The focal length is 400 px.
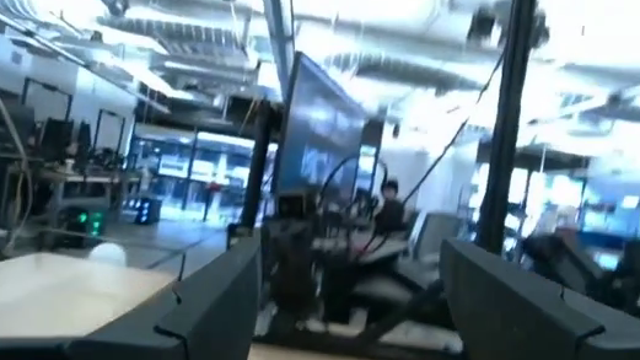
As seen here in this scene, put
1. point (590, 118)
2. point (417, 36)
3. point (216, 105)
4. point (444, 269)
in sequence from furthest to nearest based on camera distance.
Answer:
1. point (216, 105)
2. point (590, 118)
3. point (417, 36)
4. point (444, 269)

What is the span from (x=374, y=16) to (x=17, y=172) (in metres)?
3.57

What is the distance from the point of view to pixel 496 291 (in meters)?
0.08

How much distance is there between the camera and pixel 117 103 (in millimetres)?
4956

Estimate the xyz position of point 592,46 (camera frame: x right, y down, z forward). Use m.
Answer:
(2.339, -1.149, 3.430)

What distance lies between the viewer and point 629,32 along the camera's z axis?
10.672 feet

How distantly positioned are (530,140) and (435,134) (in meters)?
1.08

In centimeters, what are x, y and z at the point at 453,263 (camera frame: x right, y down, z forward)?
(3.3, 2.1, 9.8)

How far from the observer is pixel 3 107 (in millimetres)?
3557

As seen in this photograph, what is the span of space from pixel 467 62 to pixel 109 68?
4.18 m

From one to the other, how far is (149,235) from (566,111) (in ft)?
15.21

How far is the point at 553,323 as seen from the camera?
64 mm

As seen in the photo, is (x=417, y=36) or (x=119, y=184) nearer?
(x=417, y=36)

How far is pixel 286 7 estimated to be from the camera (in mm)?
3459

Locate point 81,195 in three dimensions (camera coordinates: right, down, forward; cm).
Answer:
(-245.5, 16.4, 402.5)

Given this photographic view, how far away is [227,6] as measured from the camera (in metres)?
3.76

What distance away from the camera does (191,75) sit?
501.4cm

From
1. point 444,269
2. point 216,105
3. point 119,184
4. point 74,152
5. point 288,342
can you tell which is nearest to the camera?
point 444,269

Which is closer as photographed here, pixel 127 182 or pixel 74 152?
pixel 74 152

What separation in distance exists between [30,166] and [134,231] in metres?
1.13

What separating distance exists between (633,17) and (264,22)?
3062 mm

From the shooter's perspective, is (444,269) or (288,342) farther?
(288,342)

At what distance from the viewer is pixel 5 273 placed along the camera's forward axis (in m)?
0.45
